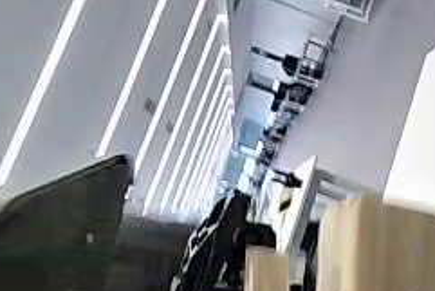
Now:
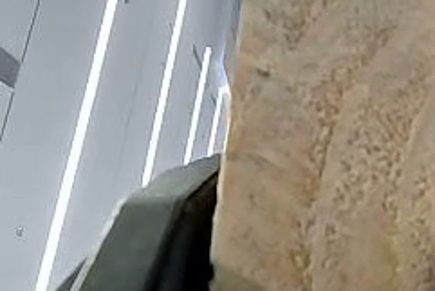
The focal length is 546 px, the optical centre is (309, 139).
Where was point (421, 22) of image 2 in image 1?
moved
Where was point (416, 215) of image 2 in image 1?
moved
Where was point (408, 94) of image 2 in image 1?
moved
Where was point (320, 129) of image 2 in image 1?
moved
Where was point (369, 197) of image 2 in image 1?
moved
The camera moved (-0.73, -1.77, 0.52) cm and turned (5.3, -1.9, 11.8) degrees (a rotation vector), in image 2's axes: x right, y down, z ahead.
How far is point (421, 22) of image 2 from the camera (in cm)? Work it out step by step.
Same point in image 1: it moved, so can't triangulate
Estimated depth ≈ 7.5 cm
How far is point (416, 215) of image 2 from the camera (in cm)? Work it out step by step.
Same point in image 1: it moved, so can't triangulate
Estimated depth ≈ 6.6 cm
